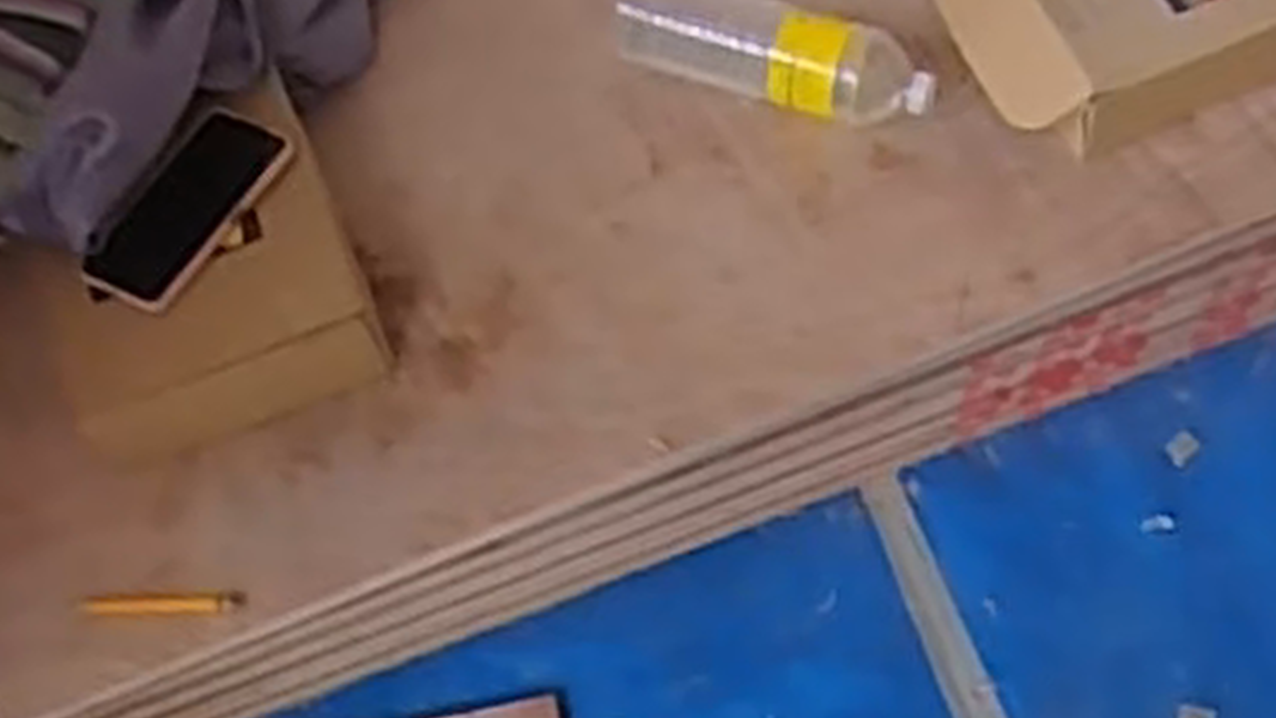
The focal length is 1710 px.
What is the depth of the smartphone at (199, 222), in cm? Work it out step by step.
Opposite edges: (256, 121), (104, 298)
Real size parallel to the image plane ≈ 16.1 cm
Apparent size = √((256 - 104)² + (298 - 121)²) = 233 px
Depth = focal length × real size / apparent size = 1710 × 16.1 / 233 = 118.2 cm
